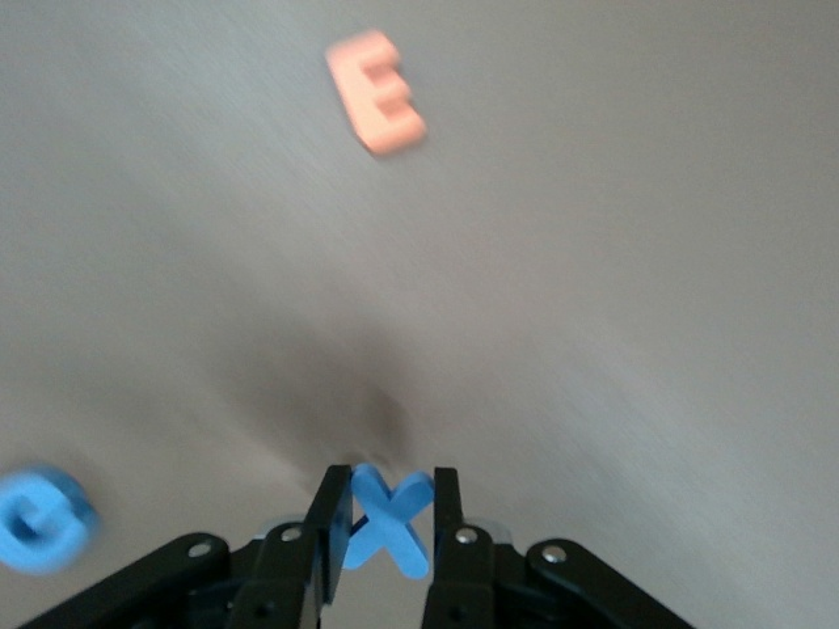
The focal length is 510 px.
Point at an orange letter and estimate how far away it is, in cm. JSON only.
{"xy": [374, 92], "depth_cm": 16.1}
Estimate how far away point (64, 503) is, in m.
0.17
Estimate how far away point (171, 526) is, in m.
0.18
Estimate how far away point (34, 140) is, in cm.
16.3
